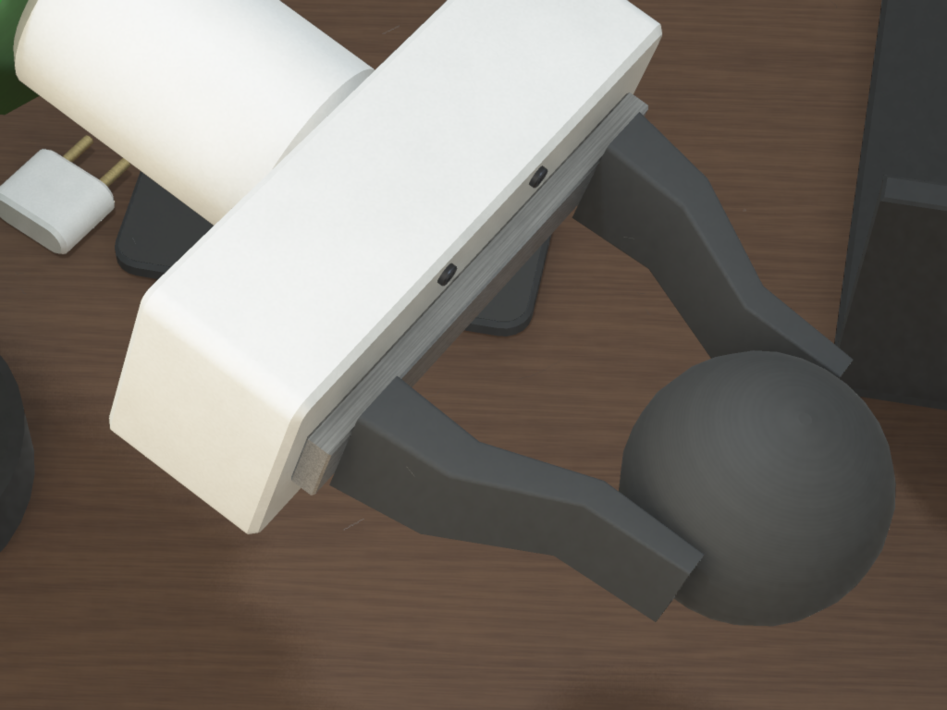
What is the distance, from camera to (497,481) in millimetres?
513

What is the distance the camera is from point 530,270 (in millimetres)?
983

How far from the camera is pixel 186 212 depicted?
0.998 metres

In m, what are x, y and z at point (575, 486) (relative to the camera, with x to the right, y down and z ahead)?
(0.020, 0.026, 0.518)

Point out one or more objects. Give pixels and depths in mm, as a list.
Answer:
- ball (764,484): 514 mm

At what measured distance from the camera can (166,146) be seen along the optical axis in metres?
0.544

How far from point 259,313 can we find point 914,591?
0.463 m

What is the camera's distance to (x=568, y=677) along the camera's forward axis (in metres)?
0.894

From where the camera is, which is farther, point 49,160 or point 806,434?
point 49,160

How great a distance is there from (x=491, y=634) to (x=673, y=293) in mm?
348

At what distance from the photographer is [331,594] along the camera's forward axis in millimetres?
912

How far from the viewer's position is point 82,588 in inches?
35.94

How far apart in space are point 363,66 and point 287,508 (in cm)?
40.0

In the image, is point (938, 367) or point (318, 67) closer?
point (318, 67)

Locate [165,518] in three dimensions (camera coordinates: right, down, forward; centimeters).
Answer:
(-10.9, 5.8, 92.9)

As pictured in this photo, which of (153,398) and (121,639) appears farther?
(121,639)

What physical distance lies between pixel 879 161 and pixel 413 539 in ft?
0.789

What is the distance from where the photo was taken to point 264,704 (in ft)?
2.910
